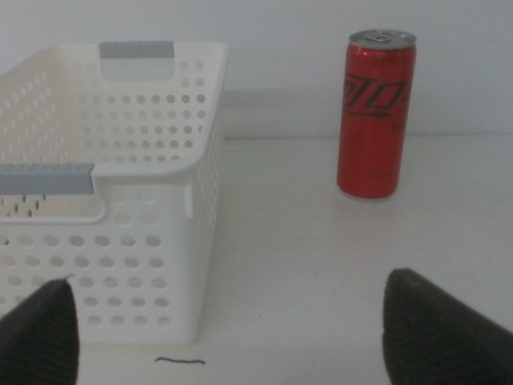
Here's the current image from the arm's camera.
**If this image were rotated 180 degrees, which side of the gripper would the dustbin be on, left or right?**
Right

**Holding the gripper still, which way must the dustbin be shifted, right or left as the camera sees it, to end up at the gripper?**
Right

